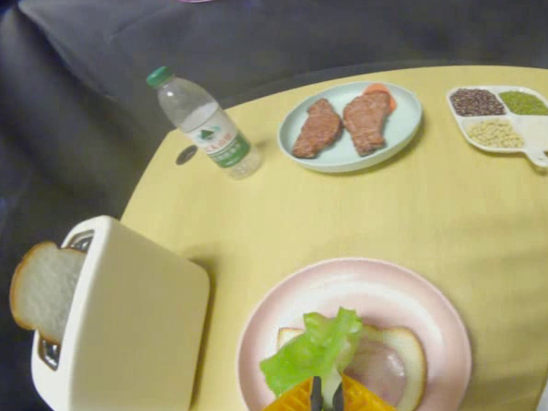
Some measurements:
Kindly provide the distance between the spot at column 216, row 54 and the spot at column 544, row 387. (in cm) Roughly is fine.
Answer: Straight line: 89 cm.
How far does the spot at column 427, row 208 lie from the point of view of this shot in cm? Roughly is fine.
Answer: About 30 cm.
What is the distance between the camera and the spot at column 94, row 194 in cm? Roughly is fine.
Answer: The depth is 75 cm.
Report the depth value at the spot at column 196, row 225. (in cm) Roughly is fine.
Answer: Looks like 47 cm.
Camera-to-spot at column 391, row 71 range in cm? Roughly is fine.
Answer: It's roughly 53 cm from the lens.
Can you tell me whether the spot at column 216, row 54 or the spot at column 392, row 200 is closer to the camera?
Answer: I'd say the spot at column 392, row 200.
